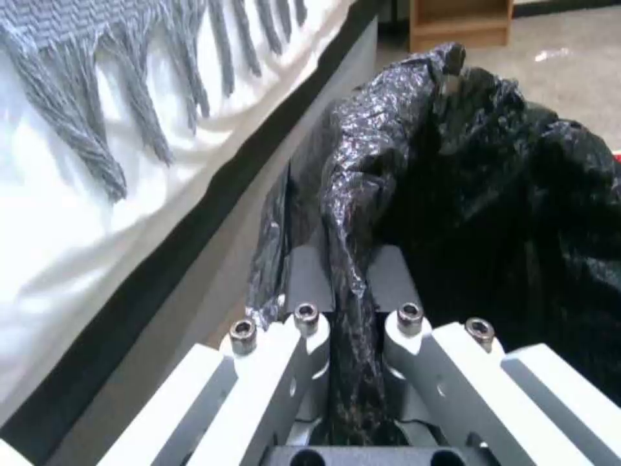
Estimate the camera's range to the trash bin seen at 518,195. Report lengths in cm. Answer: Roughly 18.1 cm.
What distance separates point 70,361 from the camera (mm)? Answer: Roughly 305 mm.
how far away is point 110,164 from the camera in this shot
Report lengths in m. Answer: Roughly 0.254 m.
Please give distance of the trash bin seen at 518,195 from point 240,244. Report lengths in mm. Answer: Roughly 494 mm.
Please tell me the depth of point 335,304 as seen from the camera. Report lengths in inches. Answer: Roughly 4.2 in.
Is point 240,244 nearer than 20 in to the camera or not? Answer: No.
